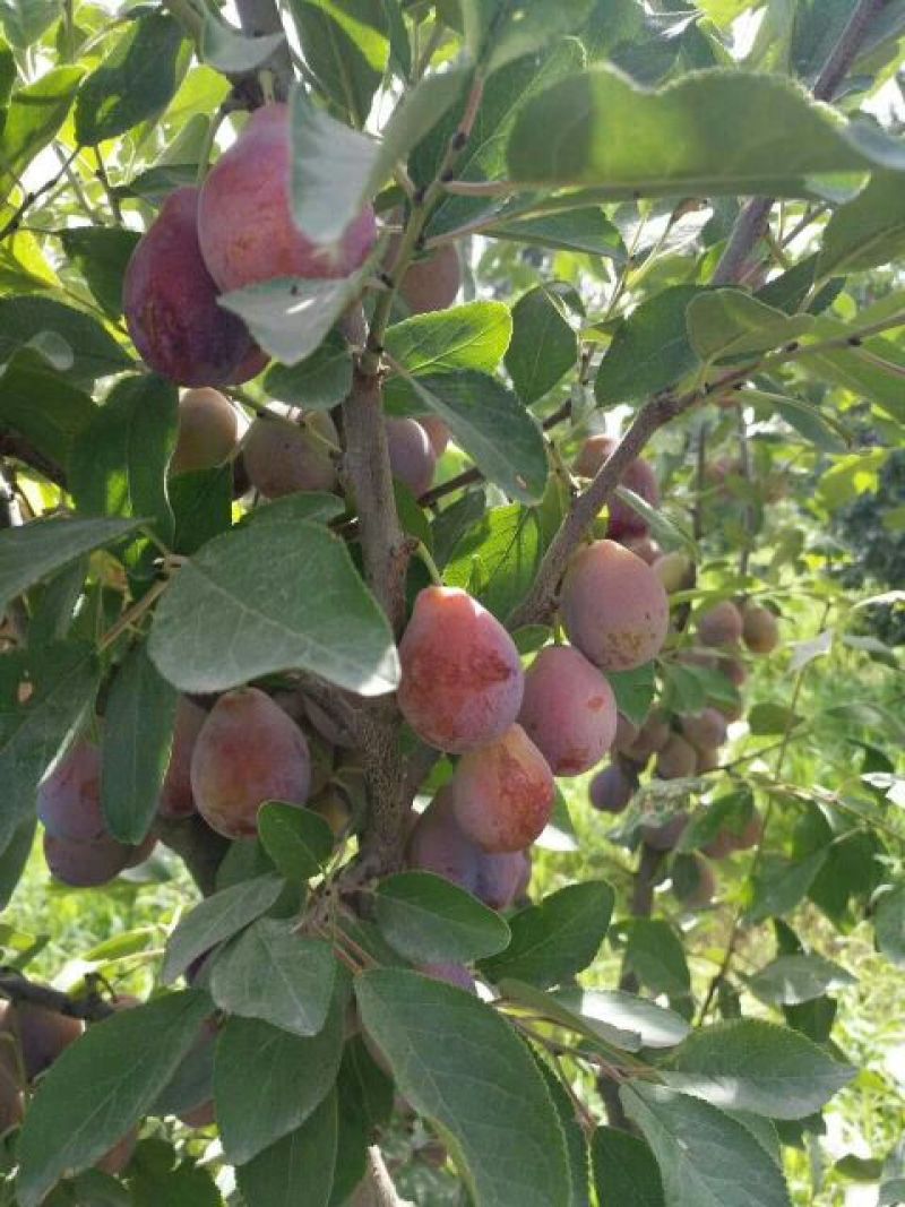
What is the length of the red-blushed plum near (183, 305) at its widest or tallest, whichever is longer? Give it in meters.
0.05
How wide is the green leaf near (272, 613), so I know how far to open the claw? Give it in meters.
0.04
